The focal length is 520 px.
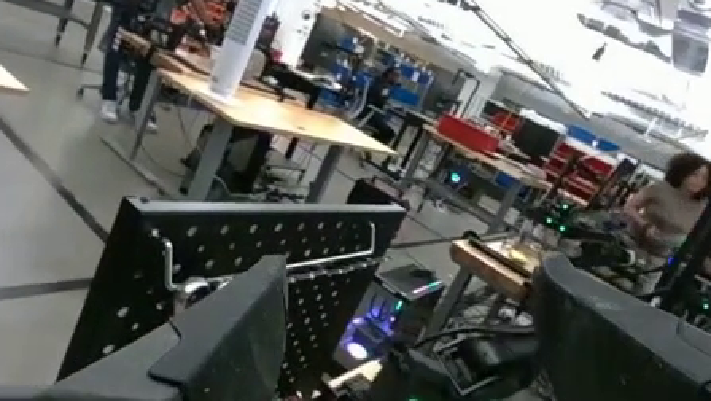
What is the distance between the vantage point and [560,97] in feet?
17.520

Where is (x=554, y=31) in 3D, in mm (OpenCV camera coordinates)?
(2072, -1765, 5277)

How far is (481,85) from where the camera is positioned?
5.498 m

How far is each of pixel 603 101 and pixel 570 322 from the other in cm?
584.5

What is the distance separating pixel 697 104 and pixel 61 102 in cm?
577.6

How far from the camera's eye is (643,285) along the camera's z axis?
6.777ft

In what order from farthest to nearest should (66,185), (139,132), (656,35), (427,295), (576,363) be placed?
(656,35)
(139,132)
(66,185)
(427,295)
(576,363)

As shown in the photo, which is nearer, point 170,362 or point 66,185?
point 170,362

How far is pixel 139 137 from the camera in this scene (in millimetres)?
3811

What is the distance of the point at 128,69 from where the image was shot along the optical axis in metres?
4.190

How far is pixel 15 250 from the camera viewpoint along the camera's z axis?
2298 mm

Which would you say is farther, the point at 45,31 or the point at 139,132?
the point at 45,31

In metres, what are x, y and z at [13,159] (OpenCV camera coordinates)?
(-2.014, -0.240, 3.050)

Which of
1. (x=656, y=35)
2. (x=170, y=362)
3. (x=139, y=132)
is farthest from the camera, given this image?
(x=656, y=35)

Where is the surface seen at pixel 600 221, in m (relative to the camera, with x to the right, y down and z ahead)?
(1.067, 0.093, 2.216)

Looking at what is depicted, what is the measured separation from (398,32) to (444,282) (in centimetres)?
362.7

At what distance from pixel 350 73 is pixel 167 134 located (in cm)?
189.9

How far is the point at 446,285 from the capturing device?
2609 mm

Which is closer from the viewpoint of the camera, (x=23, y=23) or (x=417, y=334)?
(x=417, y=334)

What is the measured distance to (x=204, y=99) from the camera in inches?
114.65

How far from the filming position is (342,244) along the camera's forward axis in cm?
41.6

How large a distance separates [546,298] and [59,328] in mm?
2258

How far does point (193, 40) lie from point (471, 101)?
297.5 centimetres
